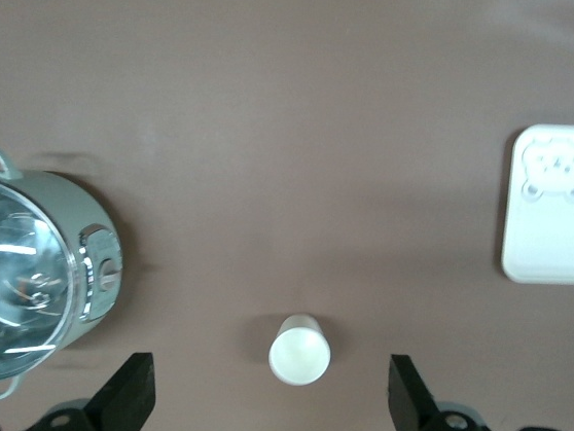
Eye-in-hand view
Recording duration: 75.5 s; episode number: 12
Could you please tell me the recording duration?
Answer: The recording duration is 75.5 s.
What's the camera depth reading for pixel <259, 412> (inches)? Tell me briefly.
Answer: 23.9 in, roughly.
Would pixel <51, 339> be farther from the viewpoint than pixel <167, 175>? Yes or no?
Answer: no
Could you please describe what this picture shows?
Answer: A pale green electric pot with a clear lid, a small white cup and a white rounded board with an animal design sit on a plain greyish-brown surface, with black gripper fingers at the bottom edge.
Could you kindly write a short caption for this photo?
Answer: A robot gripper above a tabletop with a few pale kitchen items.
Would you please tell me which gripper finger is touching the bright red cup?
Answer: Neither; the cup is white and untouched.
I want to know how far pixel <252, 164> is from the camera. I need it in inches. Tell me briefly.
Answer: Maybe 22.3 in.
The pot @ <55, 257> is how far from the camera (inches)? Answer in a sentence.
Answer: The camera is 19.3 in from the pot @ <55, 257>.
